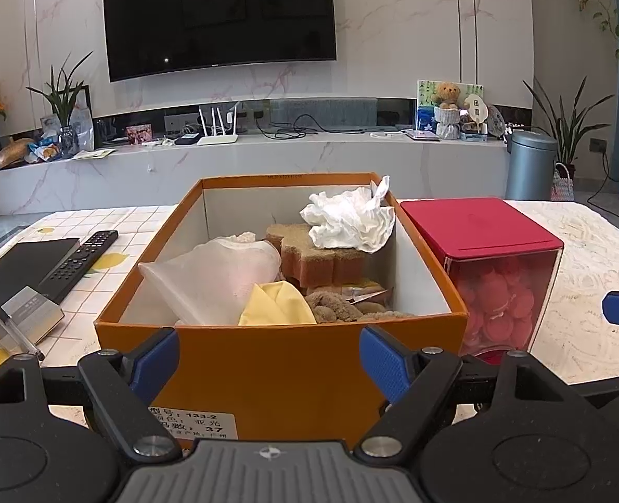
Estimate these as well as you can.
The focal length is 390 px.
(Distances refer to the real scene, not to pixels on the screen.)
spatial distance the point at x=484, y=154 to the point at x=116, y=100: 196 centimetres
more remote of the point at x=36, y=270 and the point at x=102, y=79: the point at x=102, y=79
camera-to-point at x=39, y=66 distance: 170 centimetres
